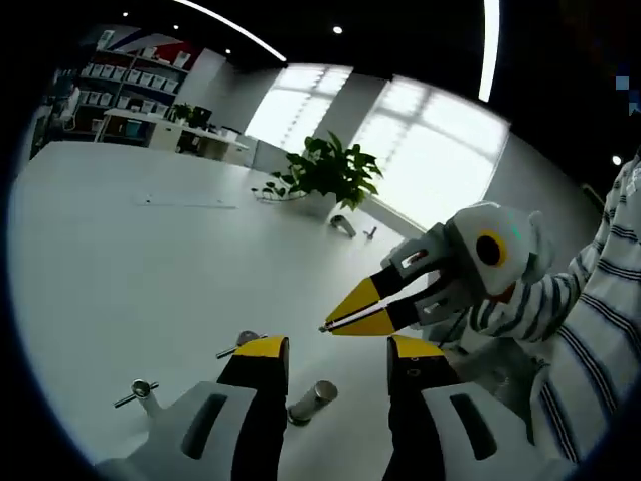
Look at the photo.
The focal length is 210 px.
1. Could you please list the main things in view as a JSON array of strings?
["white table", "gripper fingers with yellow tips", "second hand-held gripper", "small metal parts", "green plant", "windows", "shelves", "ceiling lights", "person in a striped top"]
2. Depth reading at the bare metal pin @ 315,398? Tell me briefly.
Around 0.13 meters.
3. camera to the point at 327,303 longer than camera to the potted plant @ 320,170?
no
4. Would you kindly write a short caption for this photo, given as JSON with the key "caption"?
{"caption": "Two grippers with yellow tips work above a white table scattered with small metal parts"}
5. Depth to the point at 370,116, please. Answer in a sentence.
The depth is 2.46 meters.
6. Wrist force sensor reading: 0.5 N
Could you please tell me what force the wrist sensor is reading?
The wrist force sensor reads 0.5 N.
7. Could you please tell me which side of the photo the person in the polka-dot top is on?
The right, but the top is striped.
